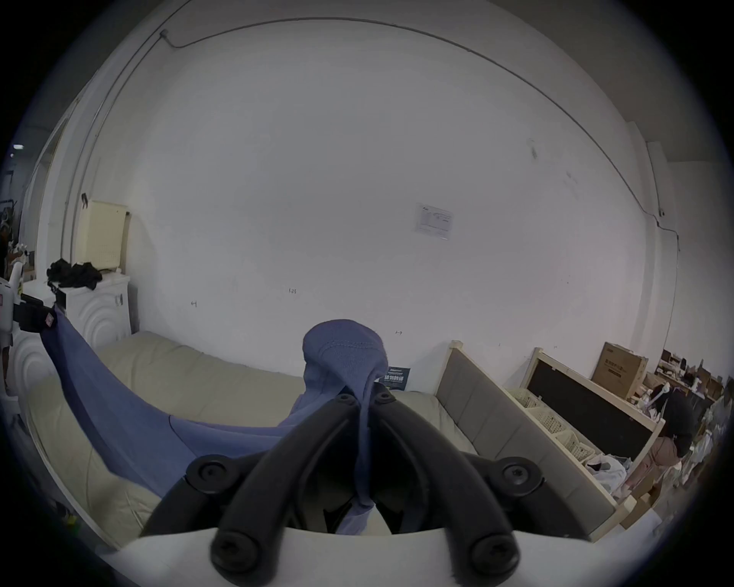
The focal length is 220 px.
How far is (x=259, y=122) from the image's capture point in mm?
907

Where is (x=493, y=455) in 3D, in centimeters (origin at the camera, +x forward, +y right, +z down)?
(55.6, 46.0, 58.9)

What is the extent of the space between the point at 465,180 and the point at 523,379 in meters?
1.532

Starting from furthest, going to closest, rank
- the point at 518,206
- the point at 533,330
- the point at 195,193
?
the point at 533,330
the point at 518,206
the point at 195,193

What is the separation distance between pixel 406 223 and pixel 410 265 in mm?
223

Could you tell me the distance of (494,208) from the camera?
1.113m

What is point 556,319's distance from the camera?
130.0 centimetres

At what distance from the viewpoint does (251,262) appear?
3.439 ft

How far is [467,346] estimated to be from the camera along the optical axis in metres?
1.238

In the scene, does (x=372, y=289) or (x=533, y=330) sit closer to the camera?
(x=372, y=289)

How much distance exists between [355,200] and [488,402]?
1111 millimetres

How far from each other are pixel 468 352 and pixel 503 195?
1020mm

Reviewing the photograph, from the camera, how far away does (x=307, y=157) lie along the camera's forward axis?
0.982 metres

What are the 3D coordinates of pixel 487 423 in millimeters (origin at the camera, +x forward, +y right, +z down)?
(663, 469, 504)

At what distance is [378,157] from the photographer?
3.331 ft

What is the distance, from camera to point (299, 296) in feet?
3.612

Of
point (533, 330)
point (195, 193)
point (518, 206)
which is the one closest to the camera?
point (195, 193)

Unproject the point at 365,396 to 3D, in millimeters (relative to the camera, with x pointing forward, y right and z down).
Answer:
(98, -1, 50)

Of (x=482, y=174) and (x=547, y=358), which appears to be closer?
(x=482, y=174)

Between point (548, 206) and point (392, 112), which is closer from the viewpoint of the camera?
point (392, 112)

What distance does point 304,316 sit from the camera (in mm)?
1119

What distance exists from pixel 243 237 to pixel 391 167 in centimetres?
87.5

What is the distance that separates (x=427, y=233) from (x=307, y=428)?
1.154 m
